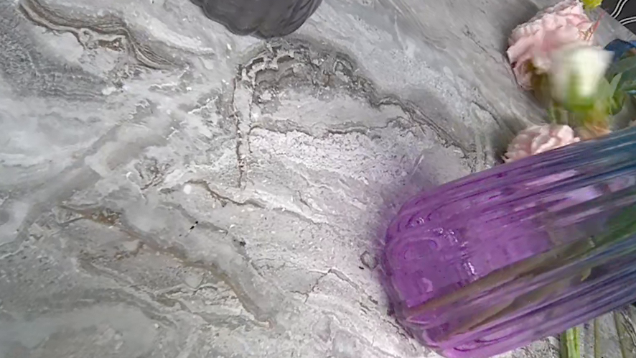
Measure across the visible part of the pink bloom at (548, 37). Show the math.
Actual size ≈ 10.1 cm
Opposite edges: (512, 64), (585, 11)
Apparent size = √((585 − 512)² + (64 − 11)²) = 90 px
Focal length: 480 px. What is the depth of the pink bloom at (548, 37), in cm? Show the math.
Depth = focal length × actual size ÷ apparent size = 480 × 10.1 ÷ 90 = 53.9 cm
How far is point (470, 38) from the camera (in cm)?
48.2
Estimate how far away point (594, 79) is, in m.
0.497
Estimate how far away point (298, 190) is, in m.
0.303
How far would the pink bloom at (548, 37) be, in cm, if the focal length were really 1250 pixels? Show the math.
Depth = focal length × actual size ÷ apparent size = 1250 × 10.1 ÷ 90 = 140.3 cm
